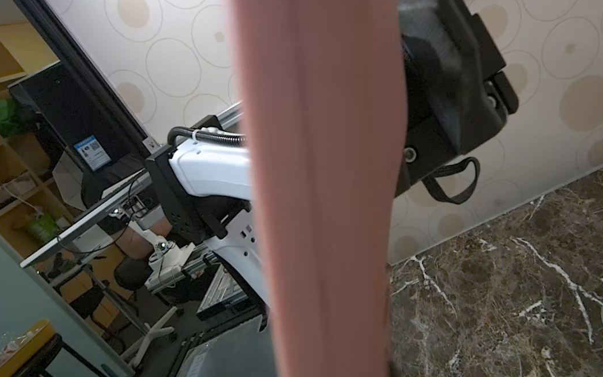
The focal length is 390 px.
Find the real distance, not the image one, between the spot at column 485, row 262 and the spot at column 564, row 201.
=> Roughly 18.5 cm.
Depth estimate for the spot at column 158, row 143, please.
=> Roughly 83.3 cm.
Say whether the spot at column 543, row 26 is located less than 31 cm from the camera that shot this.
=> Nope.
